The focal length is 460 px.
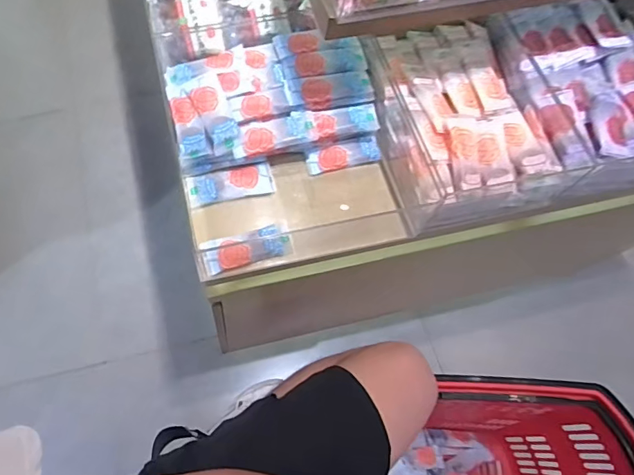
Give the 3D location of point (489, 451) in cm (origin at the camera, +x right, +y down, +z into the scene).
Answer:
(39.4, 50.1, 114.5)

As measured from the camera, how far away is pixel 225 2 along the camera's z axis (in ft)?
2.264

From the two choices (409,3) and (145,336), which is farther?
(145,336)

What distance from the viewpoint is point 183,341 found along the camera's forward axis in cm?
107.7

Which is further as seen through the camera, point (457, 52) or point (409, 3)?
point (457, 52)

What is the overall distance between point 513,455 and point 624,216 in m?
0.623

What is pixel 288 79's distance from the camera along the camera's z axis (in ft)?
2.172

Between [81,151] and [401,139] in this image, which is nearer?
[401,139]

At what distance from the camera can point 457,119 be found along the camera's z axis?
2.105 feet

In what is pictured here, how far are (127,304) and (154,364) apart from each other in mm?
164

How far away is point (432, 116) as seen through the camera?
646 millimetres

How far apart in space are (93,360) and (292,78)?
80.3 centimetres

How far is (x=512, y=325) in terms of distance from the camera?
4.518ft

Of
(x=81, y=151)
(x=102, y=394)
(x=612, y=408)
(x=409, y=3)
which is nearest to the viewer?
(x=409, y=3)

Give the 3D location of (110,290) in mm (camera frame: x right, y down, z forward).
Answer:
(-523, 134, 1103)

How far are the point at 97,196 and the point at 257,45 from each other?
76.7 cm

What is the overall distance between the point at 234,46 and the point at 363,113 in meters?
0.218

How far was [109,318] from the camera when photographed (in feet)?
3.512

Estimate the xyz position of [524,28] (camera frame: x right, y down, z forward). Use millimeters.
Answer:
(289, -298, 723)

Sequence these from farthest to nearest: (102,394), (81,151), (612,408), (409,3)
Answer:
(81,151), (102,394), (612,408), (409,3)

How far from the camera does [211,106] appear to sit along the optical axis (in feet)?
2.037

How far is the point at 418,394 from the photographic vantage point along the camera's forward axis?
621mm

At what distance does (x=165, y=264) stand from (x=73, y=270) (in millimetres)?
244
